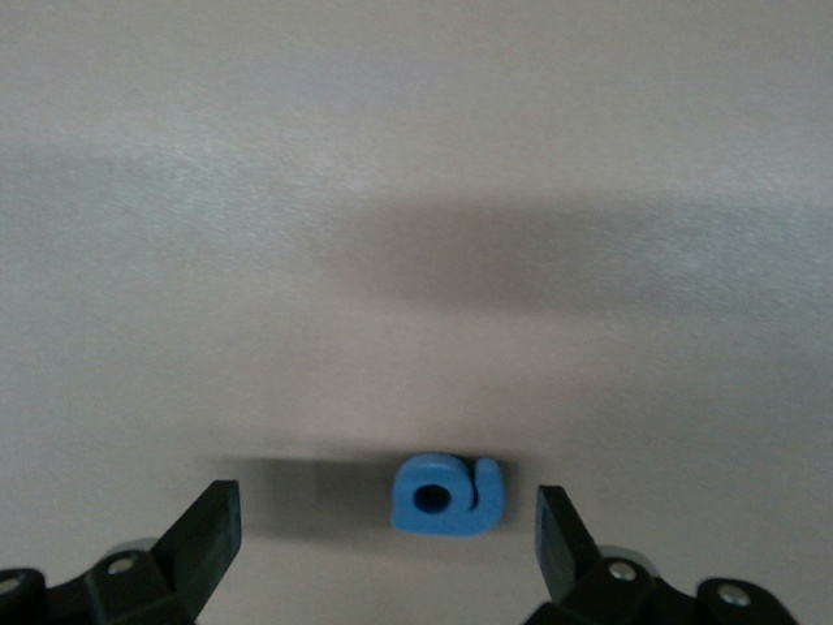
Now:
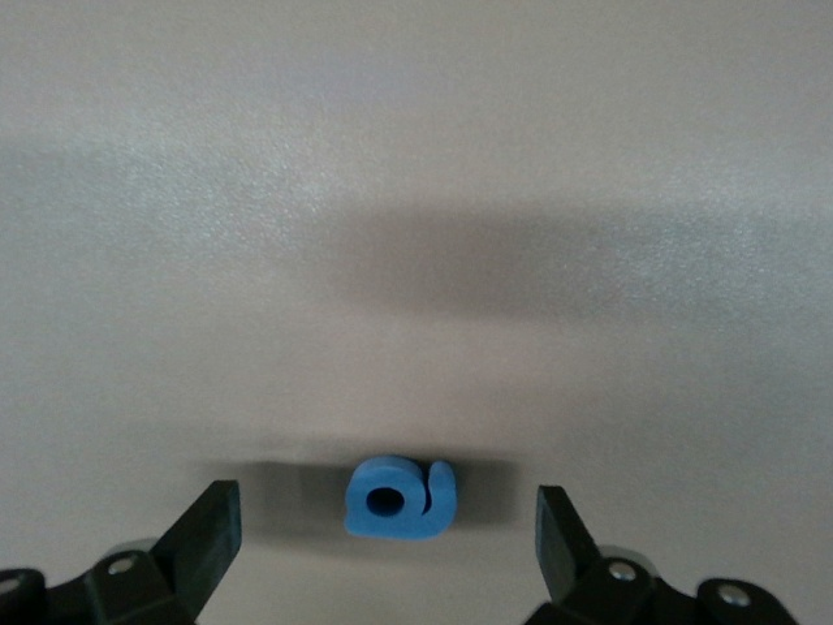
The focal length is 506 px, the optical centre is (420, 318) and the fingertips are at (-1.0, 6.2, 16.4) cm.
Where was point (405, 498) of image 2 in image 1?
[452, 495]
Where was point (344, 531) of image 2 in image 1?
[387, 529]
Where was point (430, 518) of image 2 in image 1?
[477, 515]
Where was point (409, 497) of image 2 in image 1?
[456, 494]
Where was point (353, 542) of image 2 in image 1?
[388, 540]
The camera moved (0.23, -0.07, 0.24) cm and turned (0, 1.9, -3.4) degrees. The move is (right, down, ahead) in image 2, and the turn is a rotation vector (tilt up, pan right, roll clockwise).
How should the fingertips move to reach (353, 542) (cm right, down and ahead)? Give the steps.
In image 1: (388, 540)
Lens distortion: small
With the camera's turn undone = (388, 540) rotated by (0, -1.9, 3.4) degrees = (358, 538)
Parallax in x = 358 - 353 = 5 px, too small to triangulate
Depth by eye ≈ 16.4 cm
Right of the camera = (x - centre x) * depth / focal length = (353 - 420) * 16.4 / 506 = -2.2 cm
Down from the camera = (y - centre y) * depth / focal length = (542 - 318) * 16.4 / 506 = 7.3 cm
Offset = (right, down, depth) - fingertips = (-2.2, 7.3, 16.4) - (-1.0, 6.2, 16.4) = (-1.2, 1.1, 0.0) cm
Would closing now pinch that exact spot? maybe
